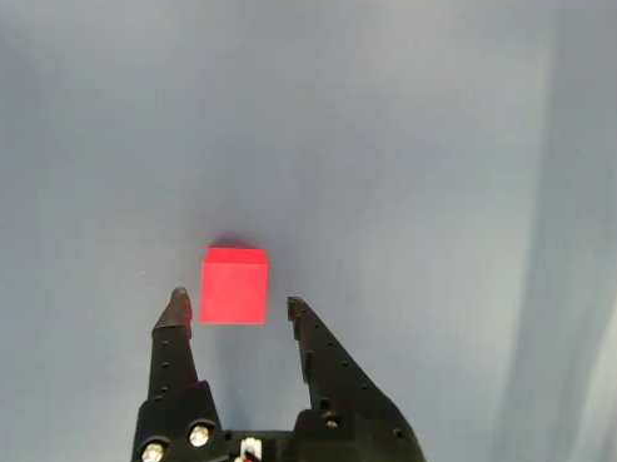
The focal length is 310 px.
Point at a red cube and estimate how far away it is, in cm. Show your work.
Location: (234, 272)
Edge pixels: (202, 285), (265, 287)
Size in the image = sqrt((265 - 202)^2 + (287 - 285)^2) = 63 px
True size: about 2.8 cm
Depth = focal length * true size / size in the image = 310 * 2.8 / 63 = 13.8 cm
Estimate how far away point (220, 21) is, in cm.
15.2
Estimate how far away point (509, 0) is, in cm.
15.5
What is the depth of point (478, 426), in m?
0.187
